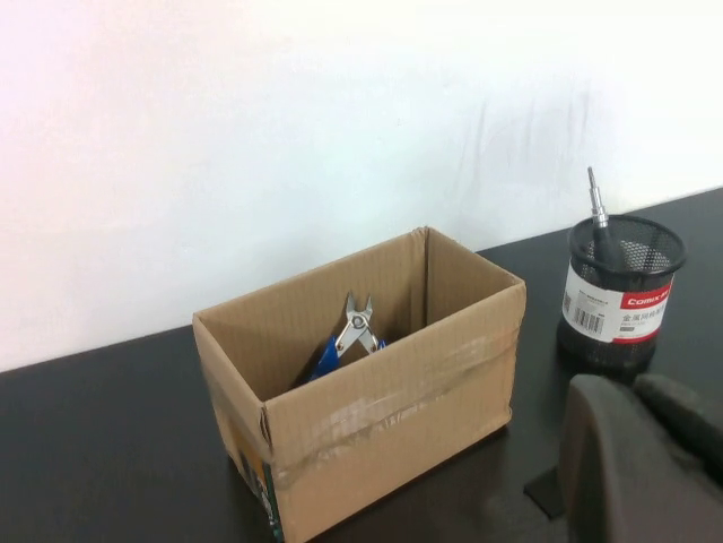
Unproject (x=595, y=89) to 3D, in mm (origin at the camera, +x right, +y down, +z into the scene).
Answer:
(242, -200, 701)

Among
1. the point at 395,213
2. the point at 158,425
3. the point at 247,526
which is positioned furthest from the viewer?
the point at 395,213

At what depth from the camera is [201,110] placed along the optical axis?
555 millimetres

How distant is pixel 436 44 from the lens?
60.6 cm

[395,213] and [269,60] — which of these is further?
[395,213]

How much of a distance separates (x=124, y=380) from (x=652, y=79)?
60.0cm

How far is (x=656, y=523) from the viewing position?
0.218 ft

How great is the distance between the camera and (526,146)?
70.5cm

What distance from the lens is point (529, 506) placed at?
1.519 ft

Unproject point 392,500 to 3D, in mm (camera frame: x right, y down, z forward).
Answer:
(24, 146, 471)

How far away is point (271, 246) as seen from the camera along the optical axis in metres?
0.65

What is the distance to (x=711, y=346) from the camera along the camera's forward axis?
0.59m

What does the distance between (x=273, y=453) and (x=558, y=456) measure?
226 millimetres

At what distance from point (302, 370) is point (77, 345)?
0.791 ft

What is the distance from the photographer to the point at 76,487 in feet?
1.62

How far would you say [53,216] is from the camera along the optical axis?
55.7 cm

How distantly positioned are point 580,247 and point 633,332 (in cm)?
8.0

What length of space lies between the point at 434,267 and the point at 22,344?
0.37m

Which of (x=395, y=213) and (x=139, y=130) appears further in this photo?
(x=395, y=213)

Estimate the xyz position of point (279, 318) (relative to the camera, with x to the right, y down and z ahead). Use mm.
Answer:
(-54, 22, 476)

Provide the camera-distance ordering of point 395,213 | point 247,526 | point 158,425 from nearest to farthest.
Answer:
point 247,526
point 158,425
point 395,213

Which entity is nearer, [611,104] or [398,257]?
[398,257]

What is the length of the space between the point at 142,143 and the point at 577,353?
15.75 inches
